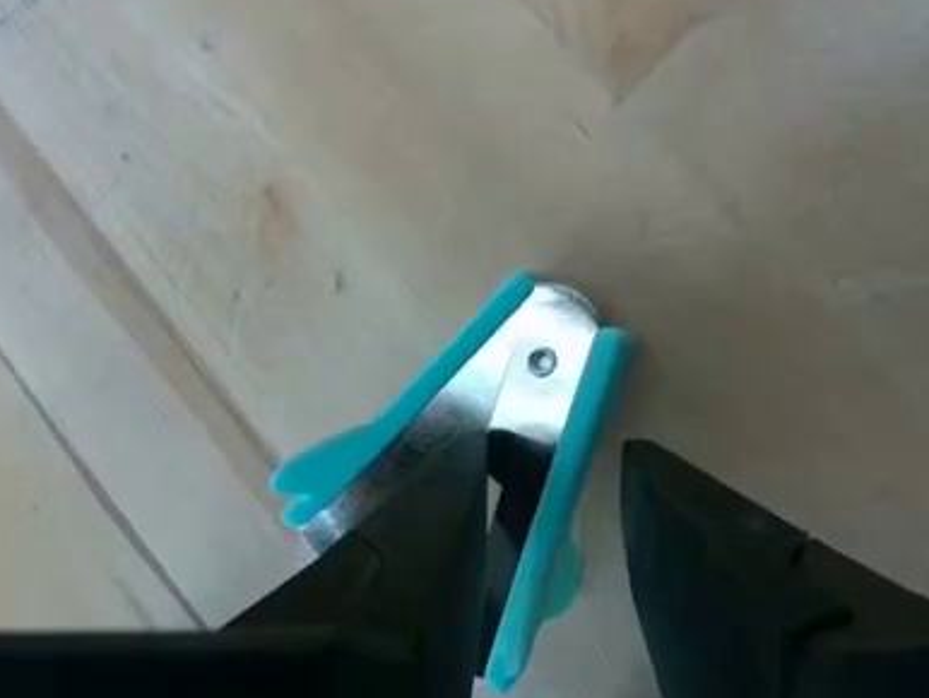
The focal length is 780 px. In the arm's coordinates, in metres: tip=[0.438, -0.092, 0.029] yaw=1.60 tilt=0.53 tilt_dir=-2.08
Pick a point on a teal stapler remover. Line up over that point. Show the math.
Teal stapler remover: at (501, 410)
Going straight down, the gripper lands at: (555, 471)
Error right in the image ≈ -0.006 m
Error up in the image ≈ 0.009 m
Image right, in the arm's axes = (cos(yaw), sin(yaw)) = (cos(1.60), sin(1.60)) = (-0.029, 1.000)
Image up, in the arm's axes = (-sin(yaw), cos(yaw)) = (-1.000, -0.029)
Move = error right × image right + error up × image up = -0.006 × (-0.029, 1.000) + 0.009 × (-1.000, -0.029) = (-0.009, -0.006) m
New position = tip + move = (0.438, -0.092) + (-0.009, -0.006) = (0.429, -0.098) m
Distance to move = √((-0.009)² + (-0.006)²) = 0.011 m
Lined up before moving (within 0.02 m)? 0.011 < 0.02, so yes
